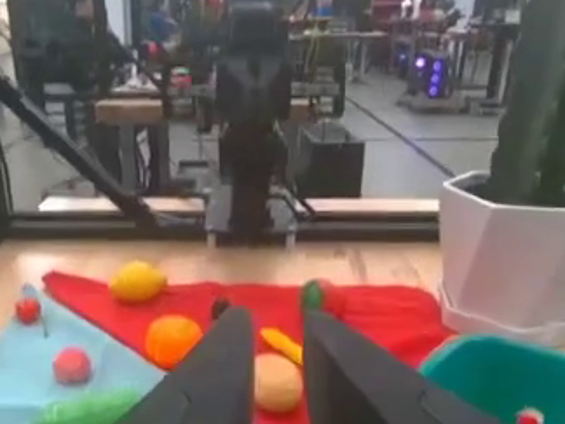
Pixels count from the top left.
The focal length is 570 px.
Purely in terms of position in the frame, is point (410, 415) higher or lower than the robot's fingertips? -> Point (410, 415) is lower in the frame.
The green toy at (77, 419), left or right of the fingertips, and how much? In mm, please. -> 112 millimetres left, more or less.
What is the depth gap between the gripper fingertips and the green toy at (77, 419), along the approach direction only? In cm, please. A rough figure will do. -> That'd be 24 centimetres.
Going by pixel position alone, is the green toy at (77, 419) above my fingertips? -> No.
